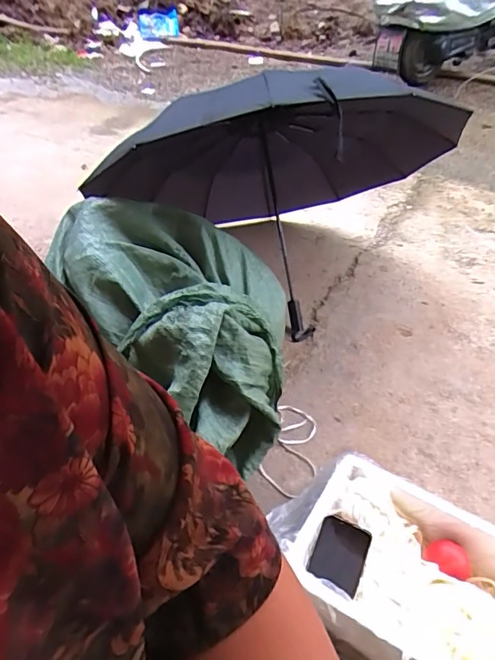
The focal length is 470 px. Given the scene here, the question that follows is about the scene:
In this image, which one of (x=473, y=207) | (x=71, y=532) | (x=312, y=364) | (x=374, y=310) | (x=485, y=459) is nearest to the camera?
(x=71, y=532)

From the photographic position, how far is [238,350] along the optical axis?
2.594 feet

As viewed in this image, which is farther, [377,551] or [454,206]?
[454,206]

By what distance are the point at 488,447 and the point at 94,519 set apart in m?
1.057

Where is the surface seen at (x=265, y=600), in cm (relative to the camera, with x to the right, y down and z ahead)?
(1.0, 15.4, 26.7)

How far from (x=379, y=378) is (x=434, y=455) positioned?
236 millimetres

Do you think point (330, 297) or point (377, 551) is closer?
point (377, 551)

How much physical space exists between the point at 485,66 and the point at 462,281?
154.5cm

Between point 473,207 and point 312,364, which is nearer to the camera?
point 312,364

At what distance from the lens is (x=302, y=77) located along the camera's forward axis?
94.5cm

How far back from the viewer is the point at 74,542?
0.180m

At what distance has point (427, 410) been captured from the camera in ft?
3.662

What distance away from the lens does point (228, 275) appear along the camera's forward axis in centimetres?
93.9

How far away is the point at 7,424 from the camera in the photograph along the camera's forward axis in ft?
0.538

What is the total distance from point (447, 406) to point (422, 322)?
0.303 meters

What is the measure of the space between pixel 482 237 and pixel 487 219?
0.392 ft

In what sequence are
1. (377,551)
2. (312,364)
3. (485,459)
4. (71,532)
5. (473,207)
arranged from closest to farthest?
1. (71,532)
2. (377,551)
3. (485,459)
4. (312,364)
5. (473,207)

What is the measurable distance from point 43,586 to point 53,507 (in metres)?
0.036

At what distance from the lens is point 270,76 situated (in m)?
1.013

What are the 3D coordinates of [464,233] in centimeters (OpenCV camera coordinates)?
(78.0, -34.5, 168.7)

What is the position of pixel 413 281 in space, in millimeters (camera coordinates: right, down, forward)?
(533, -154, 1506)

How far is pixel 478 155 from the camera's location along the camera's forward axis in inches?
83.11

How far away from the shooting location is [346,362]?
123.6 centimetres
